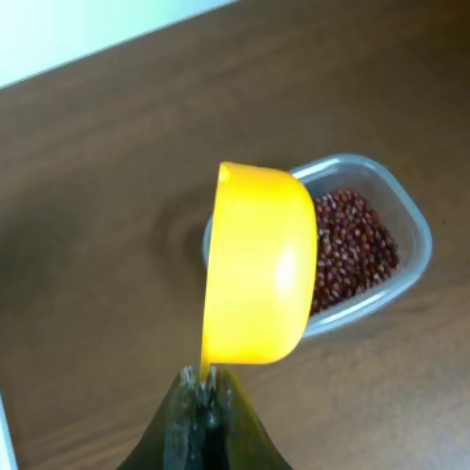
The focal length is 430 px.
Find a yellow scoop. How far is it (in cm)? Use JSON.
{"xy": [263, 242], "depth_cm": 9.3}
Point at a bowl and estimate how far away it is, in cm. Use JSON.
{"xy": [344, 170], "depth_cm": 34.2}
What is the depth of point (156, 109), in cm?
46.9
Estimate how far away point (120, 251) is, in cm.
40.2
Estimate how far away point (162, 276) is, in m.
0.389
